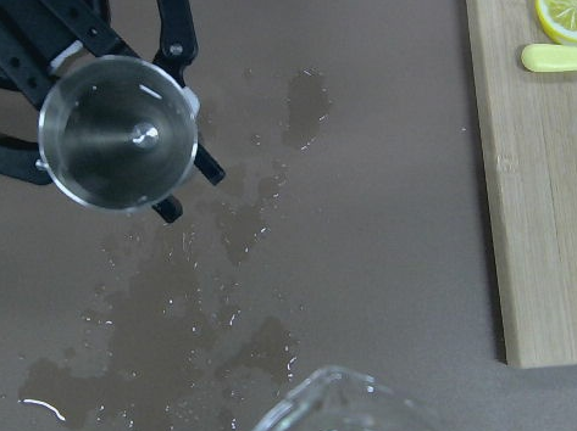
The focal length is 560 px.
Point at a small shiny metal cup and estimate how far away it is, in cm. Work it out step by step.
Location: (121, 134)
Opposite edges: (38, 133), (197, 133)
Apparent size = 197 − 38 = 159 px
Actual size ≈ 4.7 cm
Depth = focal length × actual size ÷ apparent size = 560 × 4.7 ÷ 159 = 16.6 cm
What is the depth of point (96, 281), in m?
0.38
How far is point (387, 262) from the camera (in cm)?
40.6
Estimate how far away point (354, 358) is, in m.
0.39
